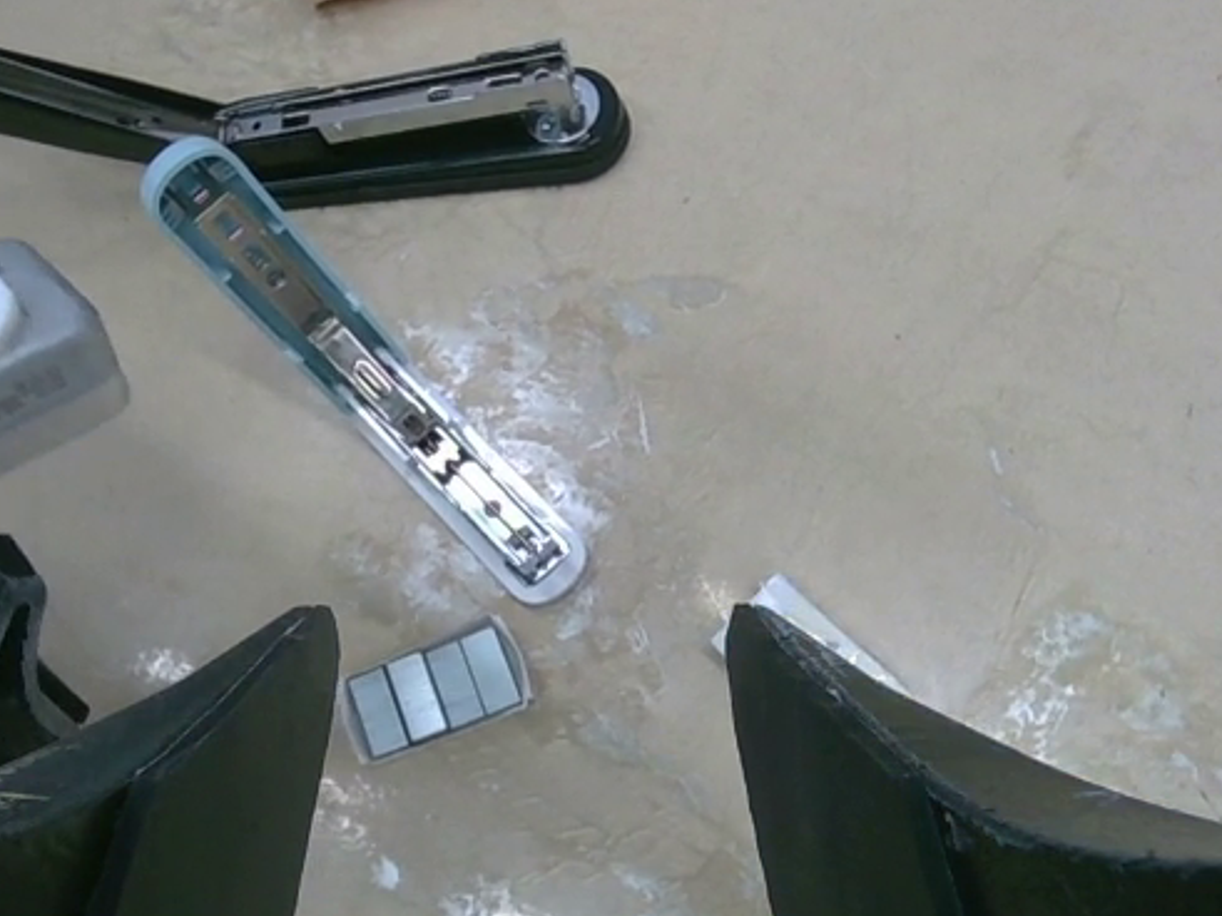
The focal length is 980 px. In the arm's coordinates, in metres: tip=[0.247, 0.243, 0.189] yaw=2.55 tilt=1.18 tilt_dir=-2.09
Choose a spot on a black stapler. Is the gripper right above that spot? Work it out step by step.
Black stapler: pixel (503, 120)
Going straight down, the gripper lands at: (630, 726)
Offset right in the picture ≈ -0.038 m
Offset up in the picture ≈ 0.214 m
Picture right, in the arm's axes = (cos(yaw), sin(yaw)) = (cos(2.55), sin(2.55)) = (-0.830, 0.558)
Picture up, in the arm's axes = (-sin(yaw), cos(yaw)) = (-0.558, -0.830)
Move = offset right × picture right + offset up × picture up = -0.038 × (-0.830, 0.558) + 0.214 × (-0.558, -0.830) = (-0.088, -0.199) m
Target = tip + move = (0.247, 0.243) + (-0.088, -0.199) = (0.159, 0.044) m
Length of the move = √((-0.088)² + (-0.199)²) = 0.218 m
Lined up (within 0.02 m)? 0.218 ≥ 0.02, so no
